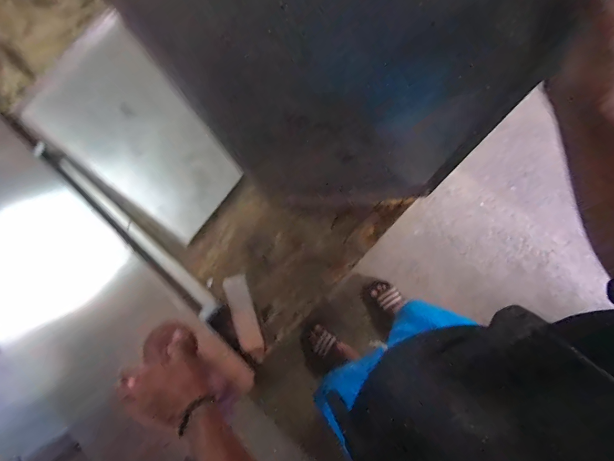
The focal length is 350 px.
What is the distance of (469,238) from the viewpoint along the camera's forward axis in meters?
1.507

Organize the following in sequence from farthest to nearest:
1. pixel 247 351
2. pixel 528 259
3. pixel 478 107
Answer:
pixel 528 259 > pixel 247 351 > pixel 478 107

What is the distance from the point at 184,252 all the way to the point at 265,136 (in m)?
0.277

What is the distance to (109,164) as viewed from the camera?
2.384 feet

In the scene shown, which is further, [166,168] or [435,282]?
[435,282]

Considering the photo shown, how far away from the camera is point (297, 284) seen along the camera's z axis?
68.0cm

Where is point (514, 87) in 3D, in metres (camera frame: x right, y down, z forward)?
(0.307, -0.211, 0.513)

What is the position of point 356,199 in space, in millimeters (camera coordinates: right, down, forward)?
(99, -63, 694)

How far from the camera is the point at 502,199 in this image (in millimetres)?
1577

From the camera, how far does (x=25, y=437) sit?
1160 mm

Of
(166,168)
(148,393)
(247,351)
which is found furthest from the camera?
(166,168)

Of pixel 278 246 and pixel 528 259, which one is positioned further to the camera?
pixel 528 259

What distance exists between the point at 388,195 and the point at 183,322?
0.456m

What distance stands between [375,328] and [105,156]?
3.802 ft

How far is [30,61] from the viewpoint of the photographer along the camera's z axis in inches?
31.37

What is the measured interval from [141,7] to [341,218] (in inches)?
20.35

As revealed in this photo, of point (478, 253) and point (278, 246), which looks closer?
point (278, 246)

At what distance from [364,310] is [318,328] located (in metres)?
0.214

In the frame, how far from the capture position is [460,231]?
1.512m

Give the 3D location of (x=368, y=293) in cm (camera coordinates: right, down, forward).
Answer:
(25.8, 26.3, 144.8)

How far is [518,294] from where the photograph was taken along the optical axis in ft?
4.815

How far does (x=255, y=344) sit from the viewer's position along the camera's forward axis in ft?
2.110

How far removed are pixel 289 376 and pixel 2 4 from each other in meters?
1.406
